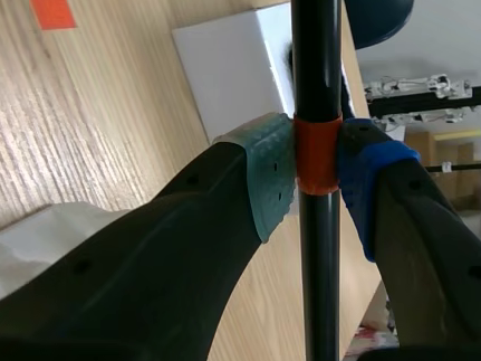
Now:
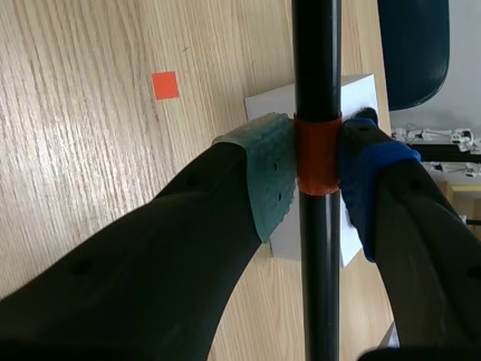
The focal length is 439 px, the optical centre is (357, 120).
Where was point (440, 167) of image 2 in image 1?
[419, 117]
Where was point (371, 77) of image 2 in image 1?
out of view
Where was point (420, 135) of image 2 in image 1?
[396, 87]
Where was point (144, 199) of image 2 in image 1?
[46, 157]
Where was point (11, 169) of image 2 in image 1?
out of view
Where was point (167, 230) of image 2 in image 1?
on the gripper
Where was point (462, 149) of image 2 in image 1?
[440, 95]
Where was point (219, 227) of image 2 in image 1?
on the gripper
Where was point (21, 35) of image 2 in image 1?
out of view
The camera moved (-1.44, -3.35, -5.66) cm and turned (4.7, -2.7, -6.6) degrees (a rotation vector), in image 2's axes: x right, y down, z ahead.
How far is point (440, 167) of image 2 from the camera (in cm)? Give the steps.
In image 1: (419, 117)
Lens distortion: small
Corrected for the turn = (419, 117) rotated by (-4.7, 2.7, 6.6) degrees = (438, 162)
Shift in y = 162 − 167 = -5 px, too small to triangulate
Depth ≈ 231.5 cm
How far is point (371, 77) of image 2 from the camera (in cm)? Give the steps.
In image 1: out of view, so can't triangulate
Depth ≈ 43.3 cm
